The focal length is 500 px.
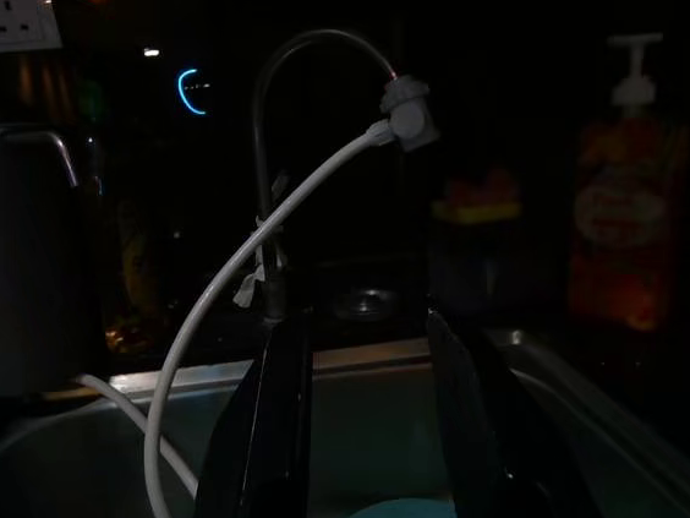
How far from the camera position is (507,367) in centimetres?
8.4

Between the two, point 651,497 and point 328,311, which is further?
point 328,311

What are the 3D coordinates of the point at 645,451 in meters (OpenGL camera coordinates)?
(0.217, -0.139, -0.372)

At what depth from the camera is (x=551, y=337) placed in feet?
1.696

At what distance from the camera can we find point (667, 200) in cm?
45.3

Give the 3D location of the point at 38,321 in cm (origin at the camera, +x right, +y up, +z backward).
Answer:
(-27.3, -5.5, -43.8)

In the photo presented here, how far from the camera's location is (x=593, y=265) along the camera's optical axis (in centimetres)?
50.2

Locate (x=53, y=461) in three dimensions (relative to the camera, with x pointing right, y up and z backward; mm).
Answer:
(-265, -183, -450)

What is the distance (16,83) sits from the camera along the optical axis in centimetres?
51.3

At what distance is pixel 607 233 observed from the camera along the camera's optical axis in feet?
1.593

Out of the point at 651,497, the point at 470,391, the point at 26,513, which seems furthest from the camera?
the point at 26,513

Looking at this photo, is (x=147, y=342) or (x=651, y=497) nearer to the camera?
(x=651, y=497)

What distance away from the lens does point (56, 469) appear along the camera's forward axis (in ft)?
1.479

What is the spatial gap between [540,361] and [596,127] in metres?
0.231

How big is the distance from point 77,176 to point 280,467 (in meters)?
0.330

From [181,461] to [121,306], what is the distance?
0.533 ft

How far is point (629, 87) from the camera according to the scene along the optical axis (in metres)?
0.457

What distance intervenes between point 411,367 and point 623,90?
32.7cm

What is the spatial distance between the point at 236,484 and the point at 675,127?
1.676 feet

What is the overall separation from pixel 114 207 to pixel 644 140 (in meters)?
0.492

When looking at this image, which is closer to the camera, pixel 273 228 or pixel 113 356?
pixel 273 228

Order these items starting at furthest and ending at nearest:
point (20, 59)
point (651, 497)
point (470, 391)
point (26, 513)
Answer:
point (20, 59), point (26, 513), point (651, 497), point (470, 391)

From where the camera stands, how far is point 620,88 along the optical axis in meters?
0.461
